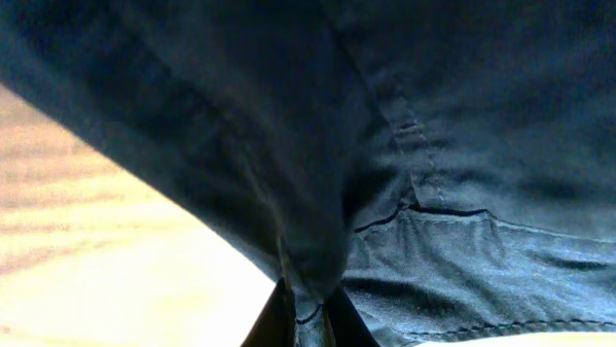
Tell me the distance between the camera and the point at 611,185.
7.5 cm
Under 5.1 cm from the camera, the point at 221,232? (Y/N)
N
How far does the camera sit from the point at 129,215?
9.0 cm
